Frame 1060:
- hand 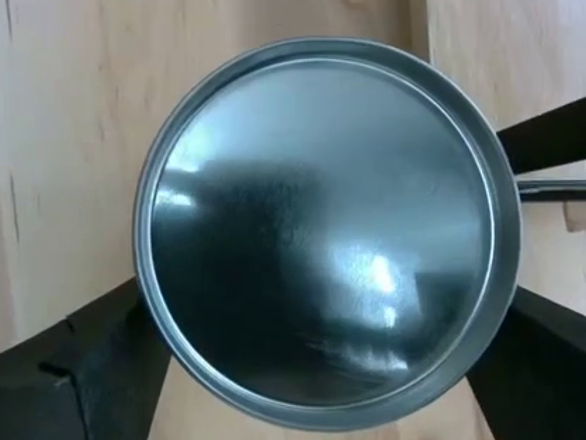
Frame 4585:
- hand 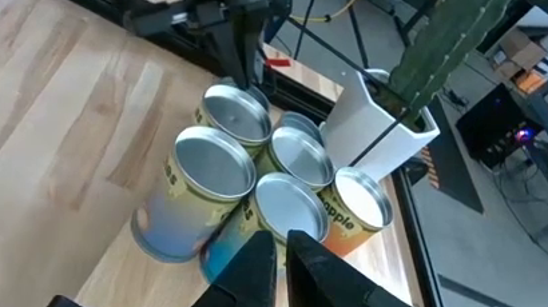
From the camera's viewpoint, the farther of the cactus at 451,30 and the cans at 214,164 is the cactus.
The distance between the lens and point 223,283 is 7.5 centimetres.
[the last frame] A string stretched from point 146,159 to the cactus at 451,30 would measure 37.4 centimetres.
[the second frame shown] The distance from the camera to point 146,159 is 47.0 centimetres.
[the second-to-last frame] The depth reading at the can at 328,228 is 8.4 centimetres.
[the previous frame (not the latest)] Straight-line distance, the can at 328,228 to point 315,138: 1.7 centimetres.
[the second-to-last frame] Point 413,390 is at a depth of 8.0 centimetres.
